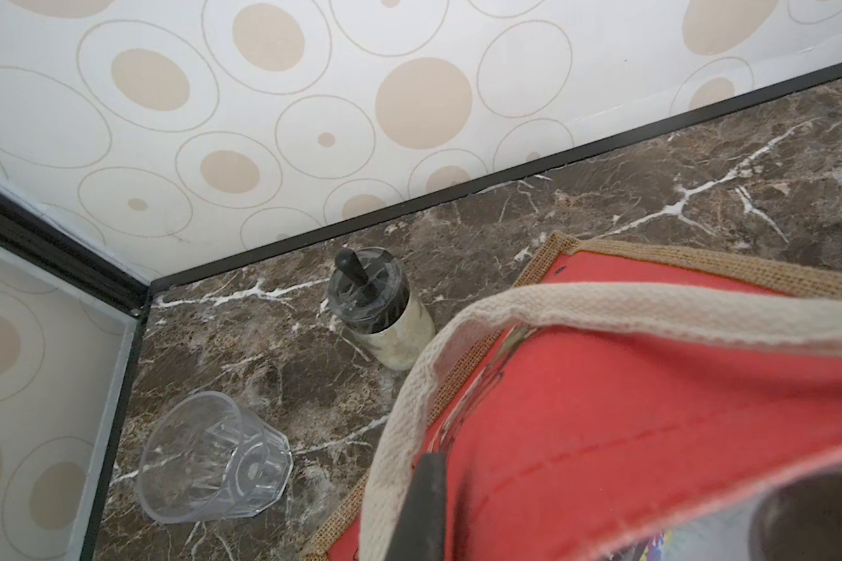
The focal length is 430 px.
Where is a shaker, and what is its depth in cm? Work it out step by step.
Pixel: (370, 295)
Opposite edges: (348, 331), (408, 281)
Size in the image = √((408 - 348)² + (331 - 281)²) = 78 px
True size ≈ 5.9 cm
Distance = focal length × true size / size in the image = 430 × 5.9 / 78 = 32.5 cm
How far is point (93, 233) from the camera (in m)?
0.492
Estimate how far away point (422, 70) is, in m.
0.427
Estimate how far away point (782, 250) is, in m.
0.392
